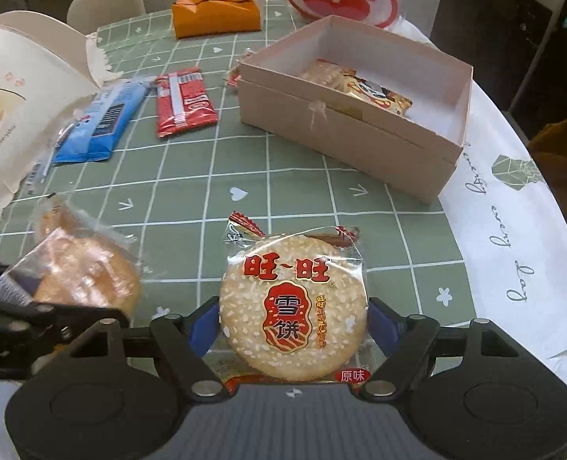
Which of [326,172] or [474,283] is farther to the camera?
[326,172]

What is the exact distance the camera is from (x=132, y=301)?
0.137 m

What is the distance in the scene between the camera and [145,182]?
0.240 metres

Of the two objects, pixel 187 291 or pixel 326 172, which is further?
pixel 326 172

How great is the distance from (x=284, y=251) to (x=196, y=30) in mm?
470

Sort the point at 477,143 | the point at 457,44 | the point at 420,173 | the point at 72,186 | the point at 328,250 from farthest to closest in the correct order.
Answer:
the point at 457,44 → the point at 477,143 → the point at 72,186 → the point at 420,173 → the point at 328,250

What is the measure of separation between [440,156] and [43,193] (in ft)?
1.246

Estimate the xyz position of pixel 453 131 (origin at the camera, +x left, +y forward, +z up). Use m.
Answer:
(-0.174, 0.253, 0.103)

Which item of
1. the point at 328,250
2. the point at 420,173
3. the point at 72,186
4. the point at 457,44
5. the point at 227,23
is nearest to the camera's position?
the point at 328,250

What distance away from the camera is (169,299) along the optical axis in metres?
0.185

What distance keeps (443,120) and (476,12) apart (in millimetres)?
2087

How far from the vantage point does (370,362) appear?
14.8 cm

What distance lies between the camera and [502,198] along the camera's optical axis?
0.232 m

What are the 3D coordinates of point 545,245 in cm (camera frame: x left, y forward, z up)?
(-25.5, 20.1, -1.4)

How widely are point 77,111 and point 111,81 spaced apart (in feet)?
0.207

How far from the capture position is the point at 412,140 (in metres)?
0.192

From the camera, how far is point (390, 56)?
30.5cm

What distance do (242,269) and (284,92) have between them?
0.161 m

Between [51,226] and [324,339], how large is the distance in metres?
0.157

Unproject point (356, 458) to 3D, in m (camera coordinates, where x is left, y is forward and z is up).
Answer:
(-0.012, 0.037, -0.038)

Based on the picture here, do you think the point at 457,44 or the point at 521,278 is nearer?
the point at 521,278

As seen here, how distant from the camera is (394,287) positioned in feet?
0.616

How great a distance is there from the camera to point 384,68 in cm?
32.0
